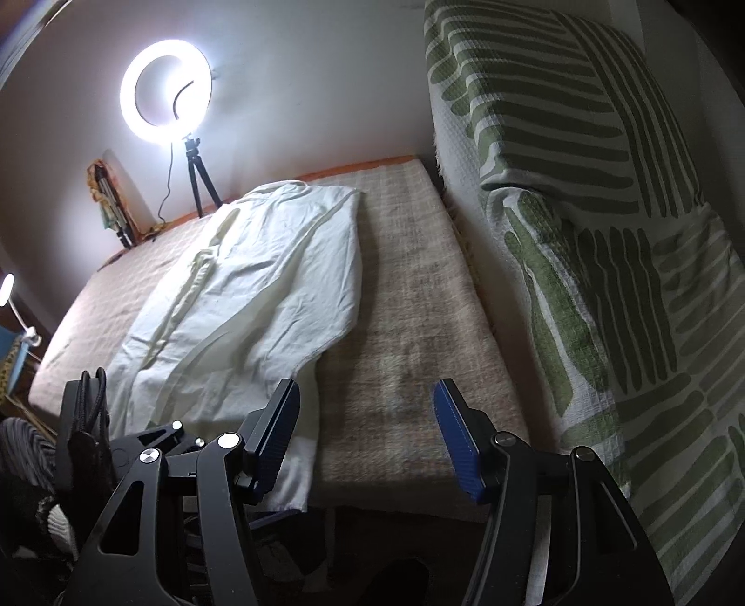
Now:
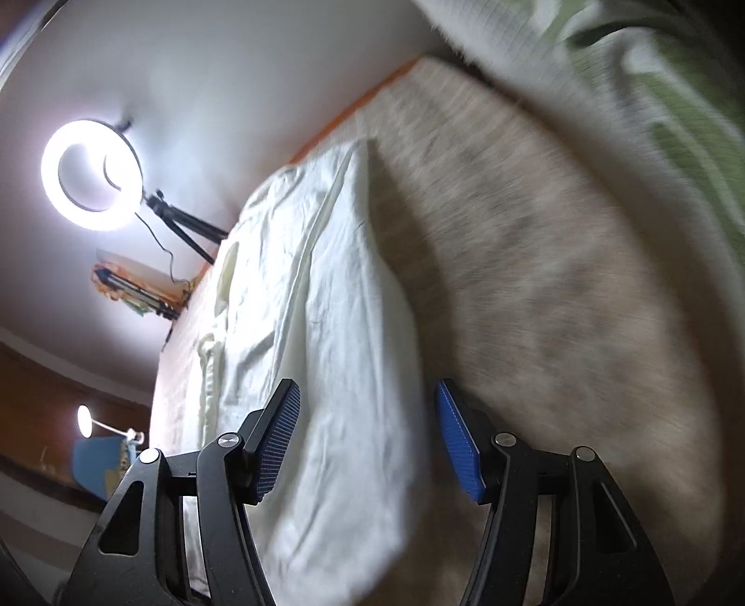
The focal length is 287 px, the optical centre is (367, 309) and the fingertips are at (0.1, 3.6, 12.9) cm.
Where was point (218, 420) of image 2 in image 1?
[195, 301]
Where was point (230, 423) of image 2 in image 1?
[208, 305]
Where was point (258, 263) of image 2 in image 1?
[259, 227]
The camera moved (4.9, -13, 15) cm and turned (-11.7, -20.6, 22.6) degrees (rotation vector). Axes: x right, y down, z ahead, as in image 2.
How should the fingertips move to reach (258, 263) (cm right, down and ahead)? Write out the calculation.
In image 1: (259, 227)
Lens distortion: too large to triangulate
Depth by eye ~ 31.8 cm
Right of the camera ~ -12.9 cm
Down from the camera ~ -5.4 cm
Offset = (right, down, depth) - fingertips = (-12.9, -5.4, 31.8) - (0.1, 3.6, 12.9) = (-13.0, -9.0, 18.9) cm
Between the fingers? no
